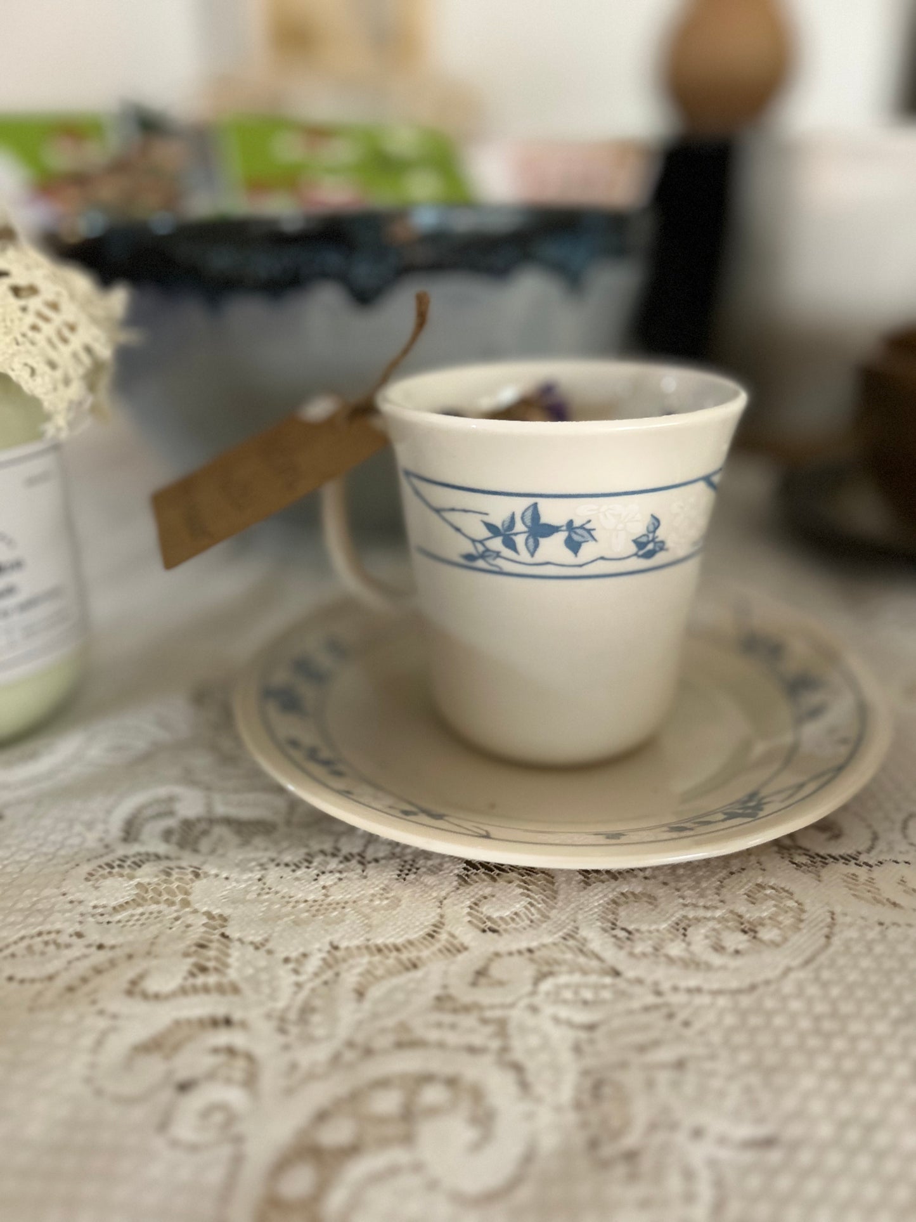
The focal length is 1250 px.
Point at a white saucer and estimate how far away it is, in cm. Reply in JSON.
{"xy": [617, 813], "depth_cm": 28.5}
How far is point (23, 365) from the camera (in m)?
0.280
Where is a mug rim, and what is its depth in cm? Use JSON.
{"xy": [566, 427], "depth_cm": 26.9}
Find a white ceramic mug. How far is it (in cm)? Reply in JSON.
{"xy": [553, 548], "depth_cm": 28.5}
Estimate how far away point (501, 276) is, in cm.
39.8
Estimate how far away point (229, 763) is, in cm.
31.8
